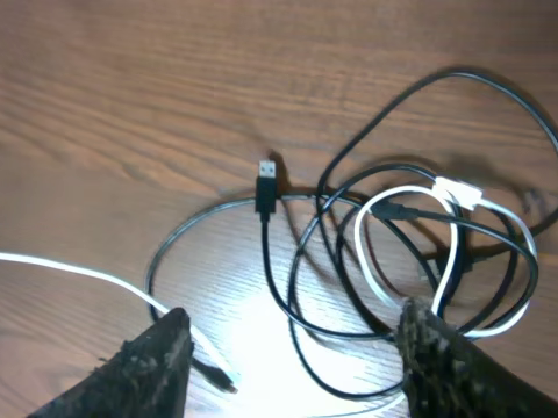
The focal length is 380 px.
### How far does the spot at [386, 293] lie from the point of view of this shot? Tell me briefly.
I'd estimate 270 mm.

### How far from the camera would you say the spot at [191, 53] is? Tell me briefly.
301 mm from the camera.

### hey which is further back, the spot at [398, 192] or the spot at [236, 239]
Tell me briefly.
The spot at [236, 239] is farther.

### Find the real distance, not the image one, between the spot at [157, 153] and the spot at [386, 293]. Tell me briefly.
215 mm

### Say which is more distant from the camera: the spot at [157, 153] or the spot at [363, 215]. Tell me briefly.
The spot at [157, 153] is the farther one.

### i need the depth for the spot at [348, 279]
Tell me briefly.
Roughly 278 mm from the viewpoint.

